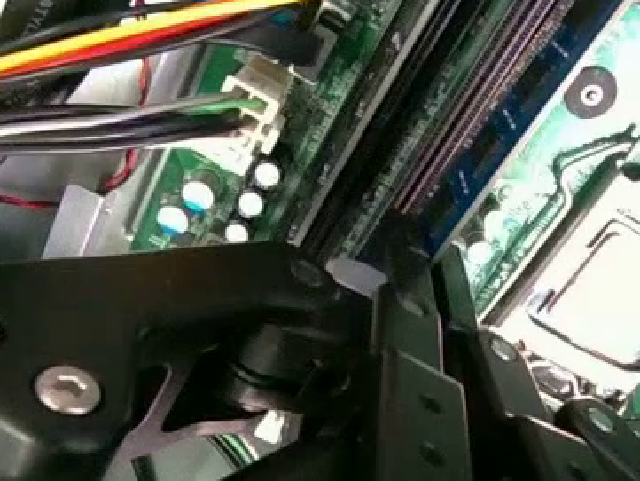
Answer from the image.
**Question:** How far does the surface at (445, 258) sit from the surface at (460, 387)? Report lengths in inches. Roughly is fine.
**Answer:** about 2in

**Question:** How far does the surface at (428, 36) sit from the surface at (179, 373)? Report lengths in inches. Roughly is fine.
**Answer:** about 4in

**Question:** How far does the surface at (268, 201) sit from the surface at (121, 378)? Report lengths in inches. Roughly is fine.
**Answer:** about 4in

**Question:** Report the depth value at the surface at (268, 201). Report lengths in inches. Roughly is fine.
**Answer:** about 7in

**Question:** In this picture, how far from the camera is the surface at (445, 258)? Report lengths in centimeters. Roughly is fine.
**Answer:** about 15cm

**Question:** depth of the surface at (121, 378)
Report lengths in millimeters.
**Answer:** about 77mm

